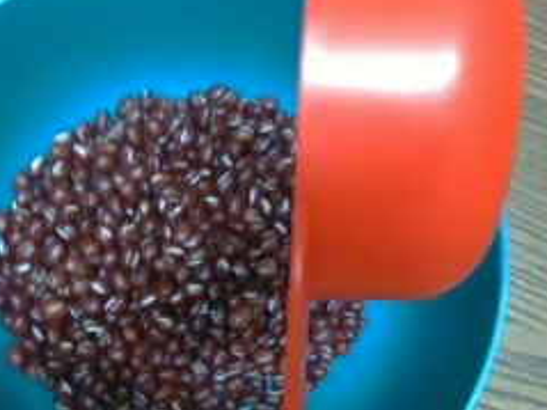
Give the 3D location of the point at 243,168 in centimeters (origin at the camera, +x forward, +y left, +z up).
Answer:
(24.9, 0.9, 1.2)

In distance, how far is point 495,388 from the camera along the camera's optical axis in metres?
0.293

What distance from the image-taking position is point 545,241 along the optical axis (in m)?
0.309

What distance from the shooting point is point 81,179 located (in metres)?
0.240

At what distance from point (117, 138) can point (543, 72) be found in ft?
0.623

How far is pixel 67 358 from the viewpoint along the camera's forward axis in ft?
0.756

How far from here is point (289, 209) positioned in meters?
0.254

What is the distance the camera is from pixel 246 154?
0.251 metres

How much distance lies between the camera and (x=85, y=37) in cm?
22.6

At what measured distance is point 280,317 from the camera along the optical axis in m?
0.241

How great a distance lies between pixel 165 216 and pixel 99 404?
6.2 centimetres

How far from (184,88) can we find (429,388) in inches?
5.01

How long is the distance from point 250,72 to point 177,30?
29 millimetres

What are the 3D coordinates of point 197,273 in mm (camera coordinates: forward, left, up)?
(238, 24, -22)

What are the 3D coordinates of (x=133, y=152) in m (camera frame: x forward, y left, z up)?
(0.246, 0.045, 0.017)

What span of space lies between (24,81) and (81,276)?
0.060 meters

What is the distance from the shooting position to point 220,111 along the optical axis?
254mm
